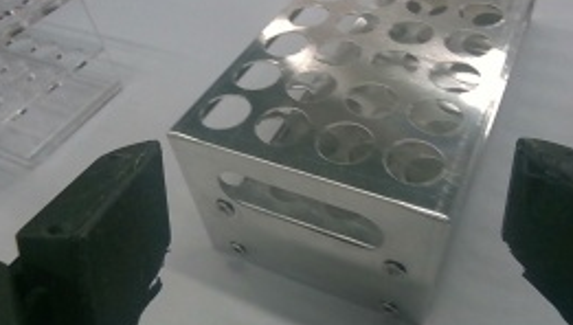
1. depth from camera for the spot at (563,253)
~8.1 centimetres.
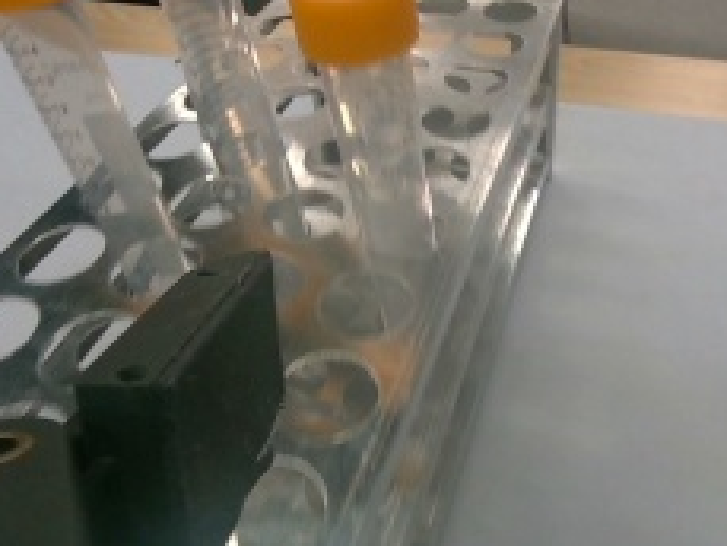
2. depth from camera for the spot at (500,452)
~19.3 centimetres.
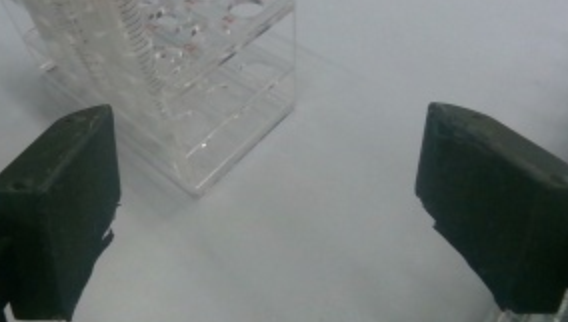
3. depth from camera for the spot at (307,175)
~22.6 centimetres.
